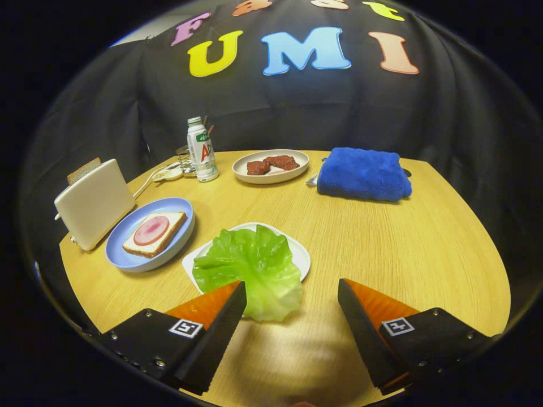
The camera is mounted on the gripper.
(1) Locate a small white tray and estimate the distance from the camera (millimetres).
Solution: (297, 252), 234 millimeters
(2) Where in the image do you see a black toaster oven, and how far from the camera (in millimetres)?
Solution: No black toaster oven visible
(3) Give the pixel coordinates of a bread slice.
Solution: (169, 229)
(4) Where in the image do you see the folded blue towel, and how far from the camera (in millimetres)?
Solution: (365, 174), 328 millimeters
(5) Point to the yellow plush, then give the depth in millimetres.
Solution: Not in the image
